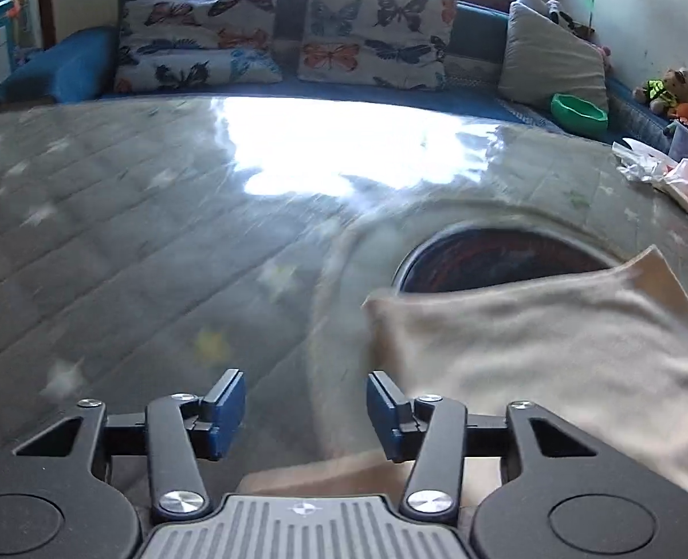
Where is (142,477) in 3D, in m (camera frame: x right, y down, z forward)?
(-0.080, 0.081, 0.146)

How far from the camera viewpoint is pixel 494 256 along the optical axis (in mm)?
295

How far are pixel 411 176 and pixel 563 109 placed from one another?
1.495 meters

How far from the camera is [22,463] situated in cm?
5.7

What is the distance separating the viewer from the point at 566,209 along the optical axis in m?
0.365

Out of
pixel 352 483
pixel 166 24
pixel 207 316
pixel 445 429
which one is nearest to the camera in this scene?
pixel 445 429

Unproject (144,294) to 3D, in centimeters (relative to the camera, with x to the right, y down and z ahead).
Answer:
(-11.1, 0.9, 22.0)

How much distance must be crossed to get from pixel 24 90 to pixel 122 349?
1172mm

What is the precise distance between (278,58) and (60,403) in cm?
166.3

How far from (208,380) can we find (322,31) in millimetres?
1644

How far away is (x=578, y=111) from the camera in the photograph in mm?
1562

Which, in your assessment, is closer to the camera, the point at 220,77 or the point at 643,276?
the point at 643,276

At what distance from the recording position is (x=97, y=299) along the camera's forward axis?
0.693 ft

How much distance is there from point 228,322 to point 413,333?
0.320 ft

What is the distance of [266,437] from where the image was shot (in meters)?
0.174

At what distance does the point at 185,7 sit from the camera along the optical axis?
1301mm

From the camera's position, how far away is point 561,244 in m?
0.322

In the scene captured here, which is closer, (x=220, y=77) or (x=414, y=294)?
(x=414, y=294)

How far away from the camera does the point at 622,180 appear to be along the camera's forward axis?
0.457m

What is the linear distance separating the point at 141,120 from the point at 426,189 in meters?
0.290

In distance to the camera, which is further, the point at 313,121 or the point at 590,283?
the point at 313,121

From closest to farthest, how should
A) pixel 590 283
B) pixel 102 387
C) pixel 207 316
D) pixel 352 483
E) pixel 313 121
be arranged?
pixel 352 483, pixel 102 387, pixel 207 316, pixel 590 283, pixel 313 121

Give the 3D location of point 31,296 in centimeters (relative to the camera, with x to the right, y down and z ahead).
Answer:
(-18.3, 1.1, 20.3)
